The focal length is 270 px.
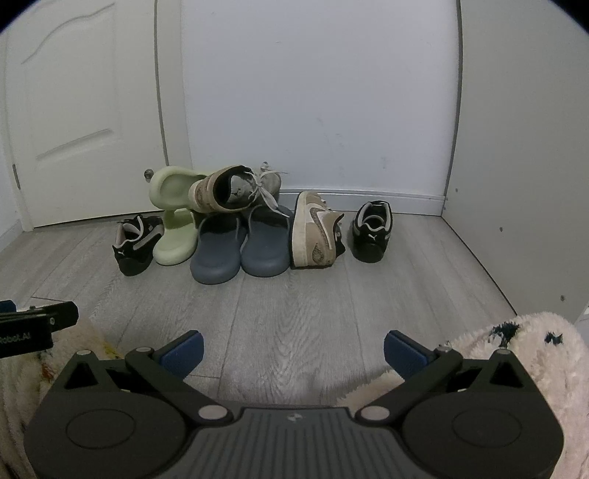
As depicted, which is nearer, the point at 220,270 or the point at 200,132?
the point at 220,270

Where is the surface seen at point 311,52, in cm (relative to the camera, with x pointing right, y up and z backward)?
(3.1, 51.1, -51.0)

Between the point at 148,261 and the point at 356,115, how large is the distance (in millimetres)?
613

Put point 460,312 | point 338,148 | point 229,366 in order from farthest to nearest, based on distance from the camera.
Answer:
point 338,148, point 460,312, point 229,366

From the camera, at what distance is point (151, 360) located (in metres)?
0.078

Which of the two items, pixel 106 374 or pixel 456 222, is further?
pixel 456 222

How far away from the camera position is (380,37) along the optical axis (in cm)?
47.5

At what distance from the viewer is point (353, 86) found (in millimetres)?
566

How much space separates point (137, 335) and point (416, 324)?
0.467 m

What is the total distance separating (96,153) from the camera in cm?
61.2

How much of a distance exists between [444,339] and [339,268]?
0.822 ft

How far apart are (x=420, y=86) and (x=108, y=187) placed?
94.1 centimetres

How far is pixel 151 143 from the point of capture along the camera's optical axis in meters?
0.618

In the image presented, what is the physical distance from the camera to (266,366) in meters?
0.361

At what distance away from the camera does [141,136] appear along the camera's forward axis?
60.4cm

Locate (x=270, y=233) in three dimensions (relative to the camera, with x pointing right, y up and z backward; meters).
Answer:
(-0.061, 0.071, -0.574)

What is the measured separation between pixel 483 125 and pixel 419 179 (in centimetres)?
25.7

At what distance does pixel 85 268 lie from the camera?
0.555 meters

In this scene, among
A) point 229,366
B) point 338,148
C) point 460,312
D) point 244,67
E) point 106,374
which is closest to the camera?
point 106,374

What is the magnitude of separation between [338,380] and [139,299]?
0.398m

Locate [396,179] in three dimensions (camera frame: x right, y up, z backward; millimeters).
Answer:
(274, 246, -715)

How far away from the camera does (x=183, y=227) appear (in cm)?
61.5

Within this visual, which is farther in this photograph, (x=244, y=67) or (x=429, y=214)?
(x=429, y=214)
